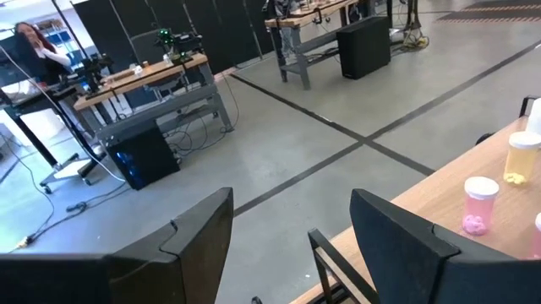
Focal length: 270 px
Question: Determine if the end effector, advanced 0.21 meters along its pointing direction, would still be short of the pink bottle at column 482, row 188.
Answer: No.

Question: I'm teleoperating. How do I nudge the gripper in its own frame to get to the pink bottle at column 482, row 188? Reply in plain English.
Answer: Move the gripper 0.191 meters to the right, 0.065 meters down and 0.138 meters forward.

